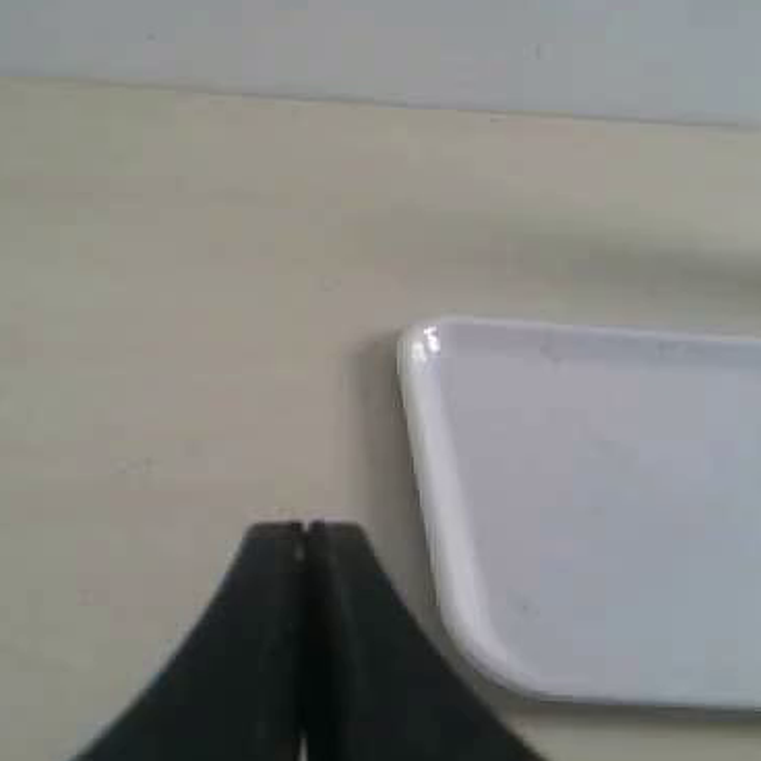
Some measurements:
Determine the axial distance between the fingertips and the white tray at (702, 520). Answer: 24.5 centimetres.
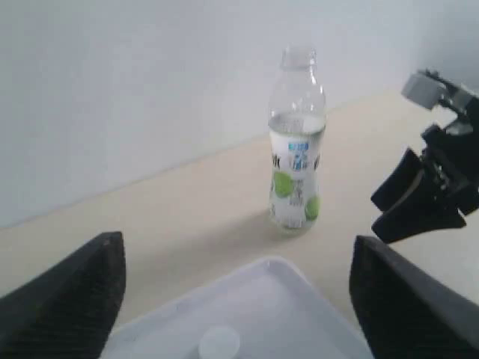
Determine the axial distance between the fingertips and the cap. Answer: 16.0 centimetres.
